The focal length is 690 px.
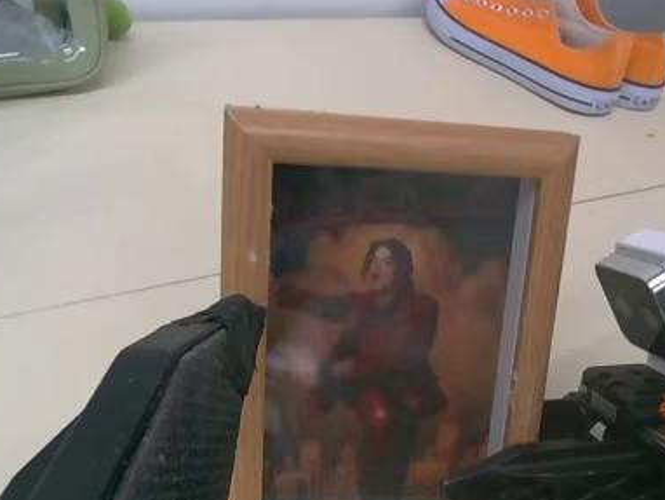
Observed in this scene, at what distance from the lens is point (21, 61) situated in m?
0.522

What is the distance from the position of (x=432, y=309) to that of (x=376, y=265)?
0.083 ft

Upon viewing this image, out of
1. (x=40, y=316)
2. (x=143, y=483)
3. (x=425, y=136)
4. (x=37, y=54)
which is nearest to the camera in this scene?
(x=143, y=483)

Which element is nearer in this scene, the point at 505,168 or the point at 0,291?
the point at 505,168

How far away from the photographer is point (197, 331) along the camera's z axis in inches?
3.45

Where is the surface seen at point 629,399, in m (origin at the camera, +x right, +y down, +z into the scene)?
(0.108, 0.055, 0.239)

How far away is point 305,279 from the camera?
0.720ft

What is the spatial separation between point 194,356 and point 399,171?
14.1cm

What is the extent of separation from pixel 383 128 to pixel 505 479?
0.127 m

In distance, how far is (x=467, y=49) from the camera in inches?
28.07

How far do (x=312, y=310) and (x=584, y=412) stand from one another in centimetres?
11.8

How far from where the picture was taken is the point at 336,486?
0.243m

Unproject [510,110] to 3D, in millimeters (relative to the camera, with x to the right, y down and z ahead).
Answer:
(167, -131, 633)

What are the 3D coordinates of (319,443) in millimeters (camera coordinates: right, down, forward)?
(-4, 66, 237)

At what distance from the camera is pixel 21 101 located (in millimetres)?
520

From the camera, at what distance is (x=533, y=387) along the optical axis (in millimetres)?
237

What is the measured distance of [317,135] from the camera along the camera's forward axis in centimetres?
20.3

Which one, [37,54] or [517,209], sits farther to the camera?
[37,54]

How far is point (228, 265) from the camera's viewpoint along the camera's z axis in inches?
8.27

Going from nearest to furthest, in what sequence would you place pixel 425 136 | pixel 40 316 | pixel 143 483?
pixel 143 483, pixel 425 136, pixel 40 316

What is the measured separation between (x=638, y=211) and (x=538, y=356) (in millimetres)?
326

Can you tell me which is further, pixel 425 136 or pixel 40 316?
pixel 40 316
